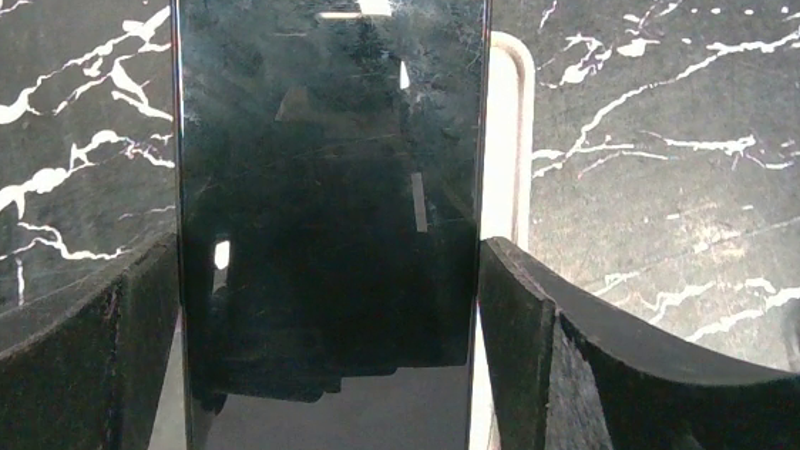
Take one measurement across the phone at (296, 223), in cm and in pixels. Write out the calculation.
True span ≈ 6.7 cm
Endpoints: (180, 223), (477, 223)
Span in the image = 477 - 180 = 297 px
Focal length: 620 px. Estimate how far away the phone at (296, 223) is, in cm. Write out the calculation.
Depth = focal length * true span / span in the image = 620 * 6.7 / 297 = 14.0 cm
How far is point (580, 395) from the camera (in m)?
0.082
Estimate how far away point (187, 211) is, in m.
0.139
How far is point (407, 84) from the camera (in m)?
0.136
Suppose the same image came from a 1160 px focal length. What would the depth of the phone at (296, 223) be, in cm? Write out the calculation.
Depth = focal length * true span / span in the image = 1160 * 6.7 / 297 = 26.2 cm
